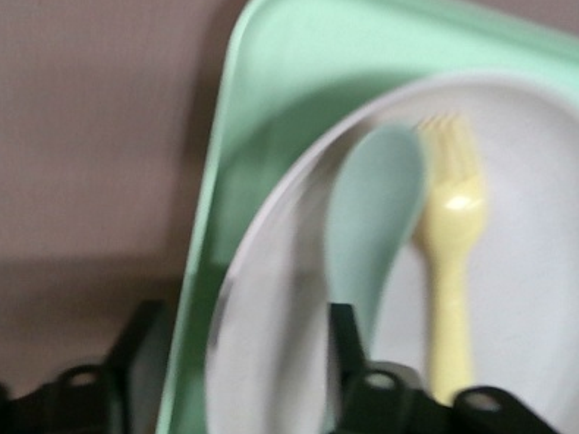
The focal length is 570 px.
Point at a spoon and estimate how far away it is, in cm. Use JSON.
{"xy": [375, 195], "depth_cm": 18.0}
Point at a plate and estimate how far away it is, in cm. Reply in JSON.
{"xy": [559, 261], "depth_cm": 23.4}
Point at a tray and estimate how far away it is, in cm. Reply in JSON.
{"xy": [330, 34], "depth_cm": 20.2}
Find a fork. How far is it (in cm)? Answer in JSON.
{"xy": [450, 222], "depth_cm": 20.2}
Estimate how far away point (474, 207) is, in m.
0.205
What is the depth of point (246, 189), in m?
0.197
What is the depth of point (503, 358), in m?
0.234
